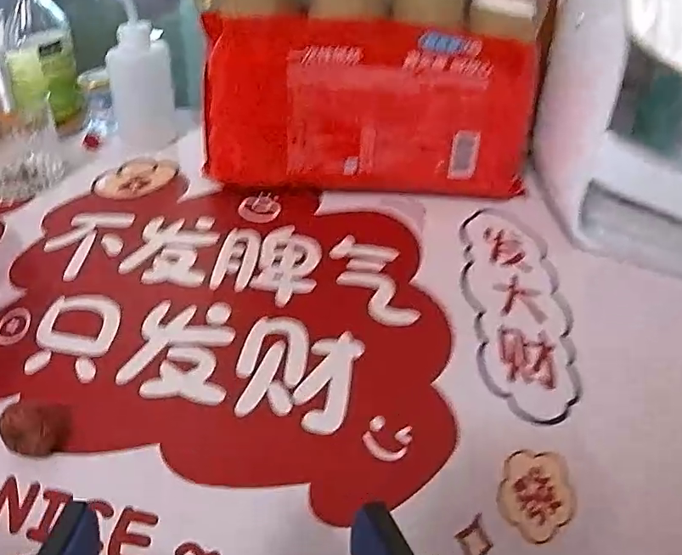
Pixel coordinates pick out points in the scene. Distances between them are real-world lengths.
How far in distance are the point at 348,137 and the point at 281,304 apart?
15.7cm

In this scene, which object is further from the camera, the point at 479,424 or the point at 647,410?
the point at 647,410

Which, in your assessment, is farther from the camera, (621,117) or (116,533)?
(621,117)

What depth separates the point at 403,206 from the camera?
45.0 centimetres

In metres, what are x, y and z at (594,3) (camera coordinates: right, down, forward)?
(0.213, -0.224, 0.340)

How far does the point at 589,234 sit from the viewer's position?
43.4 centimetres

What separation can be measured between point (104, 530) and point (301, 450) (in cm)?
11.0

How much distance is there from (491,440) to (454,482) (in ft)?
0.12

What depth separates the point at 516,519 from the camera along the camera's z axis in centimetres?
24.6

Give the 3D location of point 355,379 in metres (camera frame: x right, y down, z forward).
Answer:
(0.009, 0.059, 0.302)

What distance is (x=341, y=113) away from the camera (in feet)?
1.31

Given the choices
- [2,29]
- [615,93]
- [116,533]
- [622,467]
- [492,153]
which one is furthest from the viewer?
[2,29]

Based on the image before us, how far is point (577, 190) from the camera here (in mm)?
412

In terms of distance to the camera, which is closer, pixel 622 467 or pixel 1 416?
pixel 1 416

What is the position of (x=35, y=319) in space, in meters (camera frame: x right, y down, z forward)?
(-0.204, 0.023, 0.306)

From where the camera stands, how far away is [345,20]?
1.171ft

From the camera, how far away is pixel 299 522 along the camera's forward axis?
23.1 centimetres

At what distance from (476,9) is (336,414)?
0.33m

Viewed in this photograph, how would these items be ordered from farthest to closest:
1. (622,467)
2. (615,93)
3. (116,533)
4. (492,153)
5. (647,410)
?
(492,153), (615,93), (647,410), (622,467), (116,533)

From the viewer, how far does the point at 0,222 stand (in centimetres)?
38.7

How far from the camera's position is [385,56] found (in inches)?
14.81

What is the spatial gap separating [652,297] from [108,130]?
0.56 metres

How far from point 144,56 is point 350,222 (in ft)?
0.81
